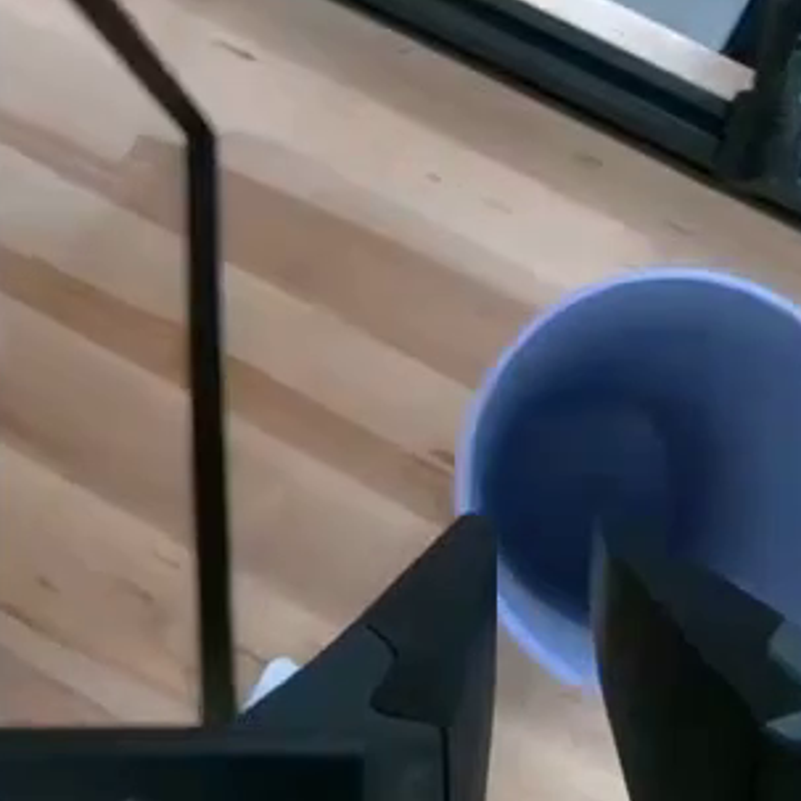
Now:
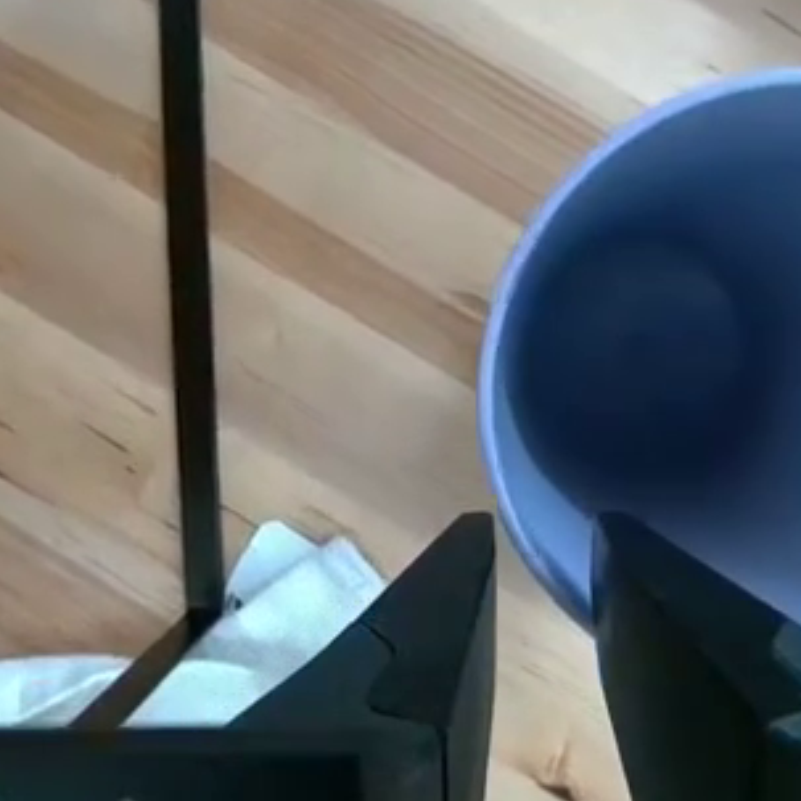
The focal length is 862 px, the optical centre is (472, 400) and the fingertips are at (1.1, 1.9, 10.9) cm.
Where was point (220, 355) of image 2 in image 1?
[235, 516]
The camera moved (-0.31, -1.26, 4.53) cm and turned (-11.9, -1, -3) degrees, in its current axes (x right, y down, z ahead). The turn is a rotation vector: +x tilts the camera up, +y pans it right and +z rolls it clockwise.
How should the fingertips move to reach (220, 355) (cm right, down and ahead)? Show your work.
Match in image 1: (235, 516)
Lens distortion: small
Corrected for the turn = (235, 516) rotated by (11.9, 1, 3) degrees = (251, 324)
Disparity in x = 251 - 220 = 31 px
Pixels from centre = 251 - 472 = -221 px
Depth = (focal length * move right - pixels from centre * move ahead) / disparity = (862 * (-0.31) - (-221) * 4.53) / 31 = (-267.22 - (-1001.13)) / 31 = 733.91 / 31 = 23.7 cm
Right of the camera = (x - centre x) * depth / focal length = (220 - 472) * 23.7 / 862 = -6.9 cm
Down from the camera = (y - centre y) * depth / focal length = (355 - 400) * 23.7 / 862 = -1.2 cm
From the fingertips = (right, down, depth) - fingertips = (-6.9, -1.2, 23.7) - (1.1, 1.9, 10.9) = (-8.0, -3.1, 12.8) cm
Between the fingers? no
